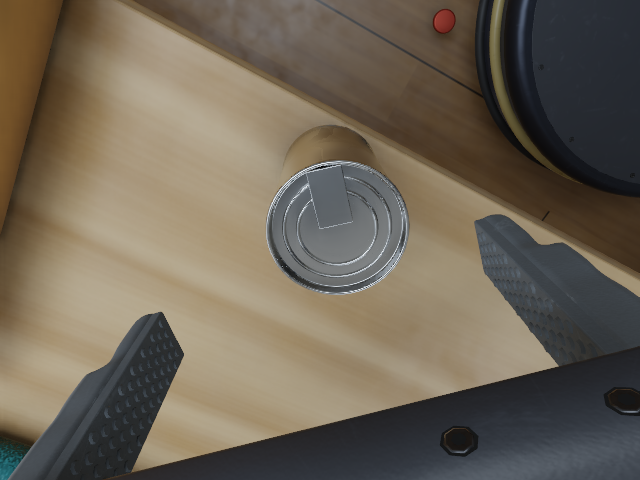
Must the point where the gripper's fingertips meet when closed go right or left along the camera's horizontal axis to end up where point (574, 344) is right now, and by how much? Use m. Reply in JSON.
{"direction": "right", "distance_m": 0.052}

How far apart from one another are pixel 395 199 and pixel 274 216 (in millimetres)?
49

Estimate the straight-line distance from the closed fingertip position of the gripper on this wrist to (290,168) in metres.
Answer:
0.063

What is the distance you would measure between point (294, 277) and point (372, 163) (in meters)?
0.057

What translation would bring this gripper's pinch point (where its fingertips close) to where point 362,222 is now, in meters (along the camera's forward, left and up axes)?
(0.024, -0.017, 0.025)

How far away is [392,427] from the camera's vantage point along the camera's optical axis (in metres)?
0.062

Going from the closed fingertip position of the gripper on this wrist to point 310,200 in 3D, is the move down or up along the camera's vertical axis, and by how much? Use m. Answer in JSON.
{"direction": "up", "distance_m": 0.034}

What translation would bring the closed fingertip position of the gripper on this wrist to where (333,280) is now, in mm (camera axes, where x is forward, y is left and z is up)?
(34, -6, 1)

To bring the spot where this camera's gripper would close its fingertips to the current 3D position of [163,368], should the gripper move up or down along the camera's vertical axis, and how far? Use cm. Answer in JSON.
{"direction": "down", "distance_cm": 2.4}

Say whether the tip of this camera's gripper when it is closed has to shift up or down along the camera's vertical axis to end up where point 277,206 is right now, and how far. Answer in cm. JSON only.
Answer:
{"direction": "up", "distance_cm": 3.1}

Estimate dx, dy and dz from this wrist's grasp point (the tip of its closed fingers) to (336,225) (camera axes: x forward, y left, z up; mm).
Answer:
(23, -7, 24)

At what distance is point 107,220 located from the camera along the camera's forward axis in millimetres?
279

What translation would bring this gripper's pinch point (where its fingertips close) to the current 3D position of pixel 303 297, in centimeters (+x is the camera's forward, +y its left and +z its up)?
(14.6, 1.1, -2.1)

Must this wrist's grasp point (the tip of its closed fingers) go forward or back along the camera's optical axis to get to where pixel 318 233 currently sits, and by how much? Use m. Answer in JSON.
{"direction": "forward", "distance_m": 0.026}

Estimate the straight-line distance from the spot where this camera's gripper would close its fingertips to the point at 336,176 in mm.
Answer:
45

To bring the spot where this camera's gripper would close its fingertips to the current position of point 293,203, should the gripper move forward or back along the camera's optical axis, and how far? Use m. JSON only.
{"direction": "forward", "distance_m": 0.021}

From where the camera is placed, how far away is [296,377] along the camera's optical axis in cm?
32.6

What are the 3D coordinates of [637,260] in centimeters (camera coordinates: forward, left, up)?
(109.0, -78.0, -5.0)

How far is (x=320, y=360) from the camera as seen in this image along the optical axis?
1.053 feet

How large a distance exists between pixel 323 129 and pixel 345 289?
0.335 ft
